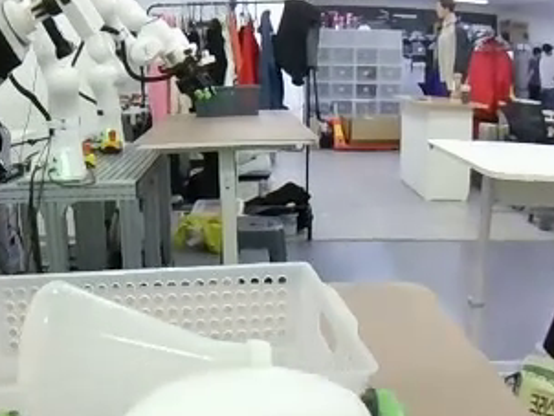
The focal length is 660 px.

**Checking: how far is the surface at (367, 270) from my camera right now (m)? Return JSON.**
{"estimate_m": 3.58}

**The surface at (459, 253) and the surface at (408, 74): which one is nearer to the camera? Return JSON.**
{"estimate": "surface at (459, 253)"}

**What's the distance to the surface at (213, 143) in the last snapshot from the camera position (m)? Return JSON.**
{"estimate_m": 2.11}

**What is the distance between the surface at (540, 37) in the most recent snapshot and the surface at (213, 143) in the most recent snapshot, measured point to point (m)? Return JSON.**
{"estimate_m": 5.12}

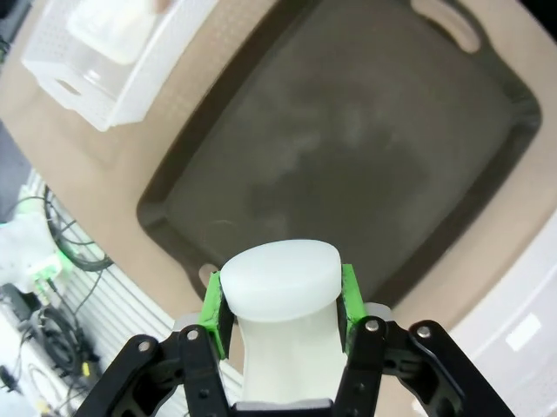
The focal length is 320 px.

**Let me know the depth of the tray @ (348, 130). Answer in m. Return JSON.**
{"estimate_m": 0.30}

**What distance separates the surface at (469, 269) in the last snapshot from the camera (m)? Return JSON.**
{"estimate_m": 0.31}

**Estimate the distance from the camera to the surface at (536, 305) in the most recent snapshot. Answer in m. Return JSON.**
{"estimate_m": 0.30}

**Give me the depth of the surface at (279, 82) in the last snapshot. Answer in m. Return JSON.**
{"estimate_m": 0.30}

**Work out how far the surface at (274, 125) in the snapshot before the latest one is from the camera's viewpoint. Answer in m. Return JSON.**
{"estimate_m": 2.60}

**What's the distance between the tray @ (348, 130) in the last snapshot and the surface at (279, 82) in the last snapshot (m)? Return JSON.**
{"estimate_m": 0.08}

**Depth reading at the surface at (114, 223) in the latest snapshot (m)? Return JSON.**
{"estimate_m": 0.38}

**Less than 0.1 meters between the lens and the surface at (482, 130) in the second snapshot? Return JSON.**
{"estimate": false}

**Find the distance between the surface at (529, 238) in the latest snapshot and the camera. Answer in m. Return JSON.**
{"estimate_m": 0.28}

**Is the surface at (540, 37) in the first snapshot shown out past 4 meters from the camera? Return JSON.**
{"estimate": true}

